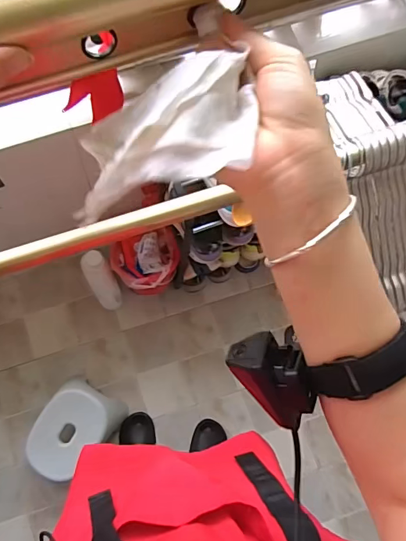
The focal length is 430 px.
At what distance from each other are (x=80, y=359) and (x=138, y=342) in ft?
0.668

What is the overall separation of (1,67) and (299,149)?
0.514 ft

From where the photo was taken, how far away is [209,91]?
235 mm

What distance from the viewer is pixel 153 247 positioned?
4.006 feet

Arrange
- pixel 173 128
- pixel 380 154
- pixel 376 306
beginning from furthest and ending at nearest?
pixel 380 154 > pixel 376 306 > pixel 173 128

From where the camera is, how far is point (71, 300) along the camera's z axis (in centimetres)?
137.1

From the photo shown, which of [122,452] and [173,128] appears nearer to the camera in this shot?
[173,128]

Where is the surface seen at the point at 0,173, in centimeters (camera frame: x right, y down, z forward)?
(-46.2, -21.3, 94.5)

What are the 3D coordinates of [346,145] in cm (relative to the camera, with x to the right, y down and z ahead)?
(17.4, -15.1, 58.3)

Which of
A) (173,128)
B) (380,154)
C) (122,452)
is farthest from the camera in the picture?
(122,452)

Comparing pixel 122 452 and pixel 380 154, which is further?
pixel 122 452

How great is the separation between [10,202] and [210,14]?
88.2 centimetres

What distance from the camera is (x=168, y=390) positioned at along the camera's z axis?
138.1 cm

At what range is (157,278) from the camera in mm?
1152

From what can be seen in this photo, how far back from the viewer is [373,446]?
26.3 cm

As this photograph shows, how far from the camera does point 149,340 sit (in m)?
1.400

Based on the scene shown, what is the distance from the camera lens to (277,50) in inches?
9.76

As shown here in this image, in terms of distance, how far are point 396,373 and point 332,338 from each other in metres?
0.043

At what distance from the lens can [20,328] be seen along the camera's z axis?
1.386 meters

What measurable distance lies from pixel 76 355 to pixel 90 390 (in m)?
0.190

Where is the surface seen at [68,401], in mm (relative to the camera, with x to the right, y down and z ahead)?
(-388, 377, 1149)

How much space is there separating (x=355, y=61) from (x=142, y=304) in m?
0.881
